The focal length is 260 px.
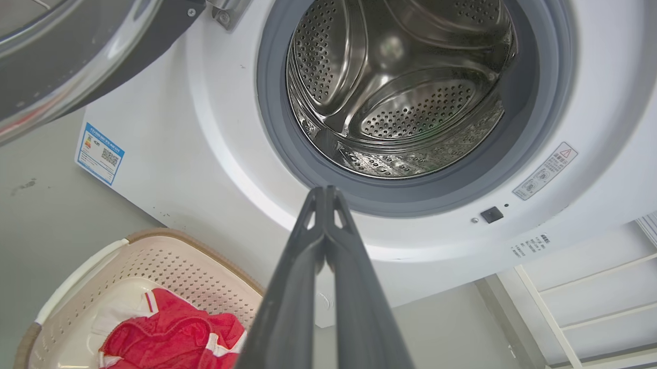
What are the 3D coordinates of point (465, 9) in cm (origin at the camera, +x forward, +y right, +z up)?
(52.8, 28.4, 36.3)

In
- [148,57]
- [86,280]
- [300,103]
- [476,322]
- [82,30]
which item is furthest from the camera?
[476,322]

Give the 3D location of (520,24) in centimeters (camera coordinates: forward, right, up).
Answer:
(24.4, 18.6, 15.5)

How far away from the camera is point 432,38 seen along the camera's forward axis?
57.7cm

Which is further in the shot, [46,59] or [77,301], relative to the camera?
[77,301]

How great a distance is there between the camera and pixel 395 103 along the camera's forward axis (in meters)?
0.69

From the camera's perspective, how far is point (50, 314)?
25.4 cm

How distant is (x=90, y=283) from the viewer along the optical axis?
1.091ft

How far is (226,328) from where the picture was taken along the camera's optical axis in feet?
1.37

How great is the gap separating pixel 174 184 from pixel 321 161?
9.59 inches

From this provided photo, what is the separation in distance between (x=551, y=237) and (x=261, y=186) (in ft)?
1.37

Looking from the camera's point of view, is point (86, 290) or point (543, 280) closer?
point (86, 290)

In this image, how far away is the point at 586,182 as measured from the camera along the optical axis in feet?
0.98

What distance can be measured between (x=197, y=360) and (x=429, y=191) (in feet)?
1.35

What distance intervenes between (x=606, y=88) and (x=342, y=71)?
1.686 ft

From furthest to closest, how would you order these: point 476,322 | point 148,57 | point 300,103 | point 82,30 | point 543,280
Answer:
1. point 543,280
2. point 476,322
3. point 300,103
4. point 148,57
5. point 82,30

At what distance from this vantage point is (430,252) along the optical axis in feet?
1.37

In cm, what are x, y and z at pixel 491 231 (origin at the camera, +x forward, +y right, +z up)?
(37.7, 23.5, -6.9)

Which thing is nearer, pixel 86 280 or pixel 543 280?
pixel 86 280

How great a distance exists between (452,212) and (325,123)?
0.47 meters

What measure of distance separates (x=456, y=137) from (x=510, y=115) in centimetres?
36.7

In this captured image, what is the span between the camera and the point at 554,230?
1.113 ft

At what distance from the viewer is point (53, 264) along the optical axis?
0.38 meters
